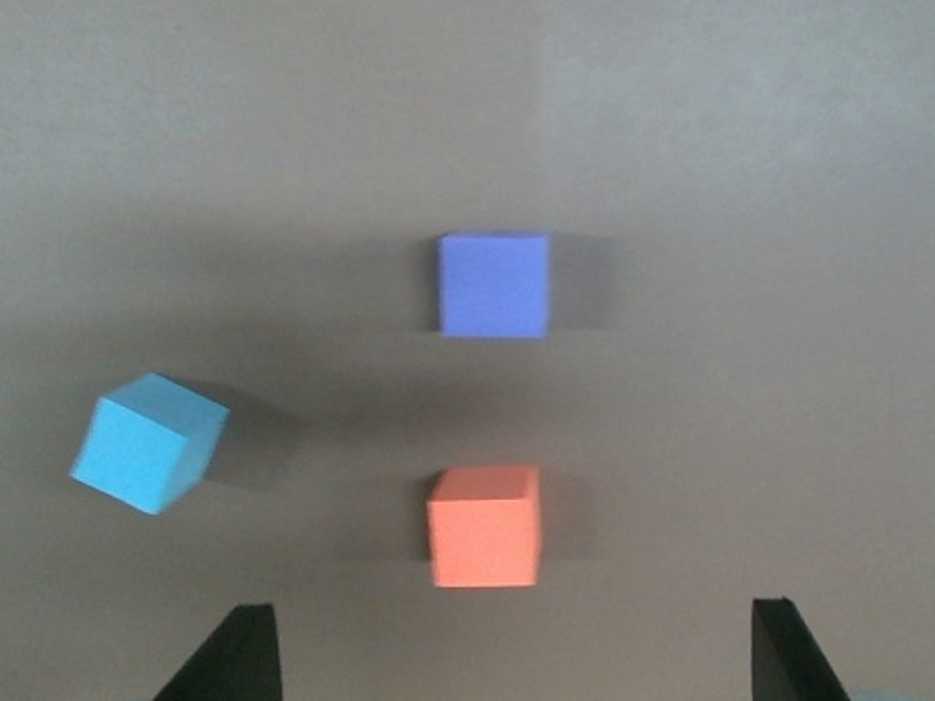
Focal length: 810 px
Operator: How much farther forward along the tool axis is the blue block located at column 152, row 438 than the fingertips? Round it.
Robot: 13 inches
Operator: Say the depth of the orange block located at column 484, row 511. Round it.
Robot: 20 inches
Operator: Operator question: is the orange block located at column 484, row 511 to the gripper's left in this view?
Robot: yes
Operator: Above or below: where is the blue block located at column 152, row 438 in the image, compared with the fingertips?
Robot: above
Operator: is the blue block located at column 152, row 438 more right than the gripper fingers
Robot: no
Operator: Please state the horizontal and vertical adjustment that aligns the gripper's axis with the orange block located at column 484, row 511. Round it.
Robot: 2 inches left, 4 inches down
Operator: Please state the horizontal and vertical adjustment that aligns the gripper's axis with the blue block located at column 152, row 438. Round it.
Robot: 10 inches left, 2 inches down
